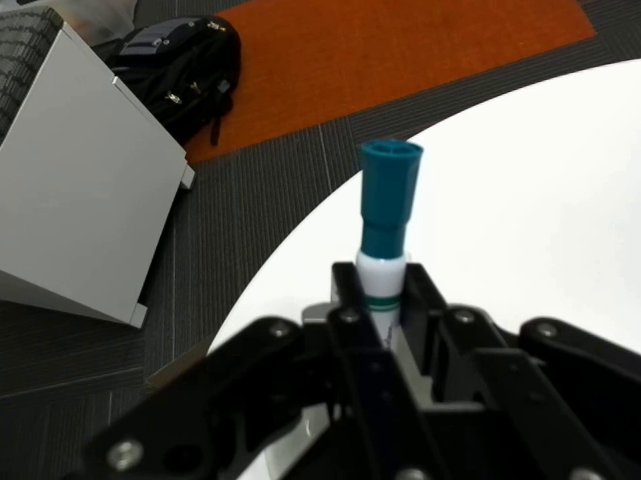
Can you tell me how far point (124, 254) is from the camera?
106.3cm

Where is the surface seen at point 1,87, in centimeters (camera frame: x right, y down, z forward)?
(-52.6, -25.1, 77.3)

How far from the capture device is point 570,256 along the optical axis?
27.8cm

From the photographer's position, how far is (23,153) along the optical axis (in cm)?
80.7

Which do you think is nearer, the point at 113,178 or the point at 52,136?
the point at 52,136

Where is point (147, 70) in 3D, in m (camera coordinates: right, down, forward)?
(-0.463, -0.453, 1.280)

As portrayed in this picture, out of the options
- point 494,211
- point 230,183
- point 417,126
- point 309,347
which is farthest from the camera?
point 230,183

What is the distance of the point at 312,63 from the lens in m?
1.360

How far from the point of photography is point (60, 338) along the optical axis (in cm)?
119.5

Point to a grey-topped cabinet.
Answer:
(69, 173)

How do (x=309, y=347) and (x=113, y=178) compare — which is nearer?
(x=309, y=347)

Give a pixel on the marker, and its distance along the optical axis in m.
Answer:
[389,193], 0.148 m

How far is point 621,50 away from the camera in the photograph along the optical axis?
1114 mm

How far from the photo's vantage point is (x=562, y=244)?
28.2 cm

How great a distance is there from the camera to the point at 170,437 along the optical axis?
3.32 inches

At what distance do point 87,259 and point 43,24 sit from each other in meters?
0.440

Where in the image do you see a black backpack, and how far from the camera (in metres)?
(176, 74), 1.249 metres

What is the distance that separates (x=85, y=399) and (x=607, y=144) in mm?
1155

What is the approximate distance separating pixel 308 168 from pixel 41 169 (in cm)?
59.8

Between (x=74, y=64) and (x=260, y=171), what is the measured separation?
1.629ft
